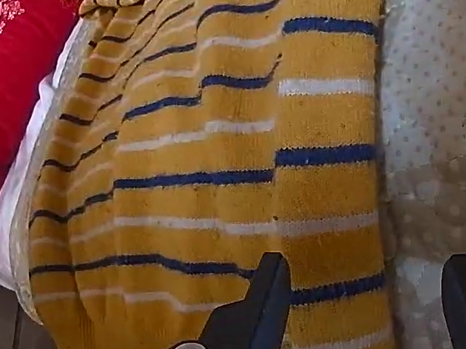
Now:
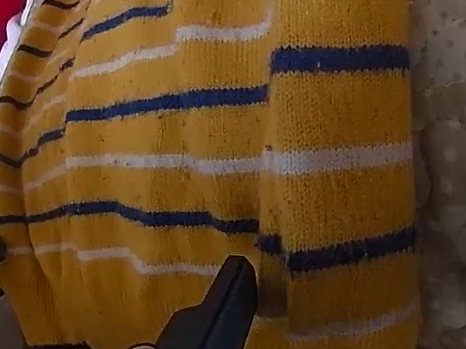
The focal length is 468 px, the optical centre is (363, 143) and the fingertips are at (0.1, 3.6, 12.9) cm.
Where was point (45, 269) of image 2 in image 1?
[89, 309]
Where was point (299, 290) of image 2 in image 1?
[297, 318]
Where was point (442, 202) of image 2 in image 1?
[404, 254]
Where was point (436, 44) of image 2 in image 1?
[396, 139]
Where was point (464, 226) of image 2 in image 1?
[421, 273]
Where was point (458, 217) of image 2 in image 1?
[417, 266]
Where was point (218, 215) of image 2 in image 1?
[241, 265]
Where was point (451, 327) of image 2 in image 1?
out of view
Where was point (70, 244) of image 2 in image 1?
[116, 289]
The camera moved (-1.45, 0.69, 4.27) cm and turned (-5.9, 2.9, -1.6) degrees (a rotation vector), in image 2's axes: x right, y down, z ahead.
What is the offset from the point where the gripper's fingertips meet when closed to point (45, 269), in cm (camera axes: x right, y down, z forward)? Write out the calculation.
Match in image 1: (89, 309)
Lens distortion: too large to triangulate
Depth ≈ 22.0 cm
Right of the camera ≈ -18.6 cm
Down from the camera ≈ 7.3 cm
Offset = (right, down, depth) - fingertips = (-18.6, 7.3, 22.0) - (0.1, 3.6, 12.9) = (-18.7, 3.7, 9.1) cm
If I closed now, would that point be between the fingertips? no
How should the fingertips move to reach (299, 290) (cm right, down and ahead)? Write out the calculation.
Match in image 1: (297, 318)
Lens distortion: too large to triangulate
Depth ≈ 10.4 cm
Right of the camera ≈ -1.5 cm
Down from the camera ≈ 3.4 cm
Offset = (right, down, depth) - fingertips = (-1.5, 3.4, 10.4) - (0.1, 3.6, 12.9) = (-1.6, -0.2, -2.5) cm
If I closed now, would that point be between the fingertips? yes
